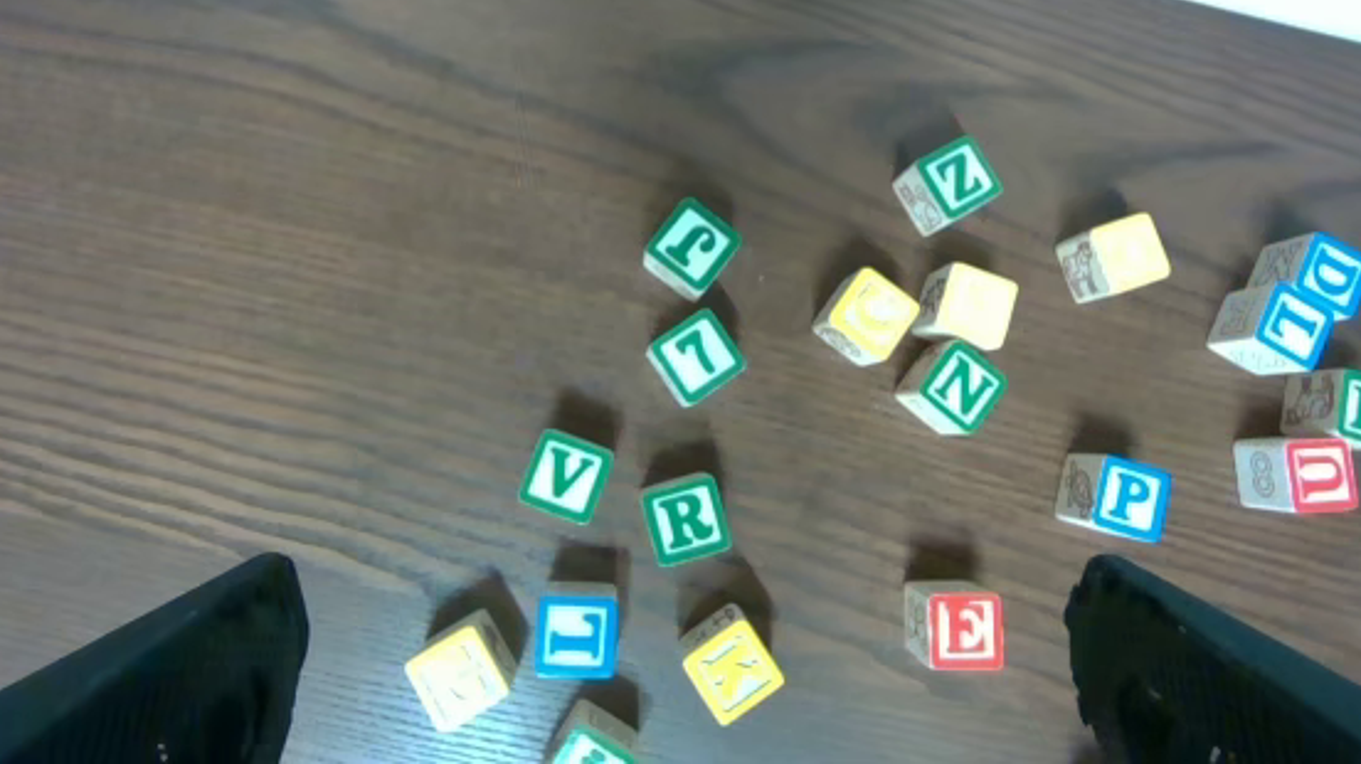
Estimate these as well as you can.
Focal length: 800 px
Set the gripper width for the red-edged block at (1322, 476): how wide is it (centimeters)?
Approximately 2.8 centimeters
